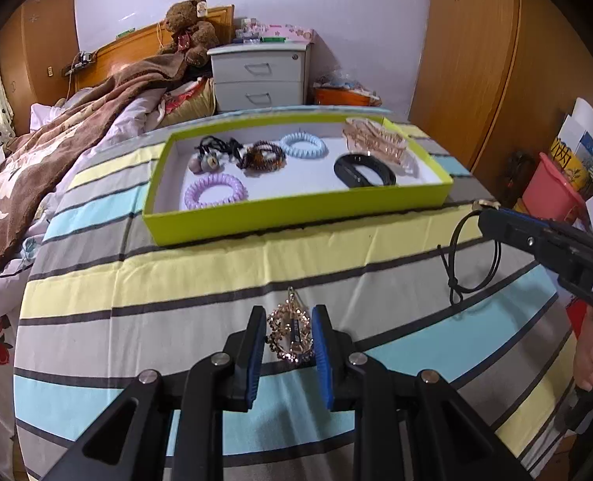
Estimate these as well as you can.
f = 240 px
the spot at pixel 367,198 camera distance: 185 millimeters.
Euclidean distance the striped sheet near 213,267 to the gold clip near 290,334: 74 millimeters.
distance camera to the spot at pixel 171,353: 122 millimeters.
estimated 3D distance, the spot at pixel 305,408 to the spot at pixel 334,98: 1267 millimeters.
